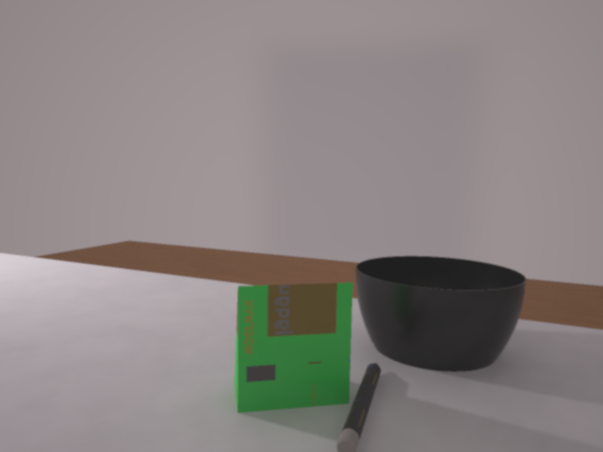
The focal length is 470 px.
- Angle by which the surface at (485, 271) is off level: 87°
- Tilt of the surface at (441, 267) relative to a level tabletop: 86°
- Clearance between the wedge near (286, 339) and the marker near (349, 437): 0.5 centimeters
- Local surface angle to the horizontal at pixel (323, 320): 90°
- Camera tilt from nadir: 83°
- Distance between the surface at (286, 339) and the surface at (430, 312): 13.8 centimeters
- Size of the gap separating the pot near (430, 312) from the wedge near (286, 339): 6.4 centimeters
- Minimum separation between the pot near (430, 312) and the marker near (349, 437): 2.4 centimeters
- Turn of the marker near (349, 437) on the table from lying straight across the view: 73°
